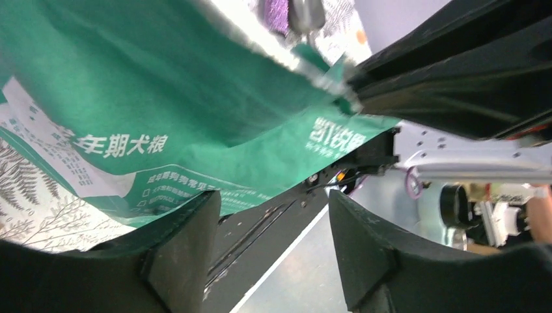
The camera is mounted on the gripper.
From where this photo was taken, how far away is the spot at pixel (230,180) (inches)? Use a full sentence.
The range from the camera to the spot at pixel (230,180) is 5.8 inches.
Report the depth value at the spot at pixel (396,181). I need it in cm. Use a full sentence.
In camera coordinates, the spot at pixel (396,181) has a depth of 74.7 centimeters.
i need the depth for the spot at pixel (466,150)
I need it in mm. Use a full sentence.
Measured from the camera, the spot at pixel (466,150) is 401 millimeters away.
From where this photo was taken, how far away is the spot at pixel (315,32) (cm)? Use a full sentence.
The z-distance from the camera to the spot at pixel (315,32) is 56.5 centimeters.
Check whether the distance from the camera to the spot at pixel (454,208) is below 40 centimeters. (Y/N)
N
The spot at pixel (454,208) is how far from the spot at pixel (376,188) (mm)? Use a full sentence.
Taking depth into account, the spot at pixel (376,188) and the spot at pixel (454,208) are 258 millimeters apart.
